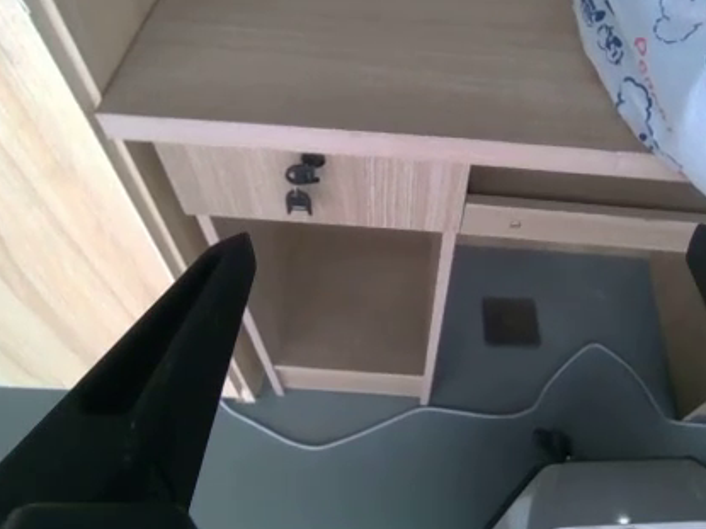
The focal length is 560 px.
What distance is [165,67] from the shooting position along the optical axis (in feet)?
1.63

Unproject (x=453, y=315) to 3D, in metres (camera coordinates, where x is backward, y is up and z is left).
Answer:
(-1.101, -0.103, -0.203)

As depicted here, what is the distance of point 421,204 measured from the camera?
0.53 metres

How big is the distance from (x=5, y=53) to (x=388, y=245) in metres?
0.71

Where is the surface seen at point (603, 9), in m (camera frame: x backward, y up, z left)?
(-0.438, 0.210, -0.206)

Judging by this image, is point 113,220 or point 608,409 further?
point 608,409

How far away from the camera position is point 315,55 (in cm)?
50.3

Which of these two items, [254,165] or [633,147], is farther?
[254,165]

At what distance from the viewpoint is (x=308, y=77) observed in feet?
1.60

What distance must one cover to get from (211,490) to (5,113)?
2.241 feet

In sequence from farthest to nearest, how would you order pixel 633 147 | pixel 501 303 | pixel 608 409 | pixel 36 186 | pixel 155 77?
pixel 501 303
pixel 608 409
pixel 36 186
pixel 155 77
pixel 633 147

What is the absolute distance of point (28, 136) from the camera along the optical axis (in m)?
0.50

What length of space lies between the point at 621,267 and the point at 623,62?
817 millimetres

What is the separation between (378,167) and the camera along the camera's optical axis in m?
0.49

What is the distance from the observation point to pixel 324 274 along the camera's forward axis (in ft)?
3.34

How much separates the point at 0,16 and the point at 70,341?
1.716ft

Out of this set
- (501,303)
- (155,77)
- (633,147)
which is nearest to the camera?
(633,147)

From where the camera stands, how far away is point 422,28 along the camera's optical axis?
0.53 meters

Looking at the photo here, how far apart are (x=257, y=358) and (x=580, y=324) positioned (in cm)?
62.5

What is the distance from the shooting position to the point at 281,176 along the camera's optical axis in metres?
0.51

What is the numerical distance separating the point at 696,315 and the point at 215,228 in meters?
0.83

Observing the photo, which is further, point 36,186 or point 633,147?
point 36,186

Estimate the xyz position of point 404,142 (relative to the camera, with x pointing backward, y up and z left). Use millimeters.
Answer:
(-449, 99, -42)
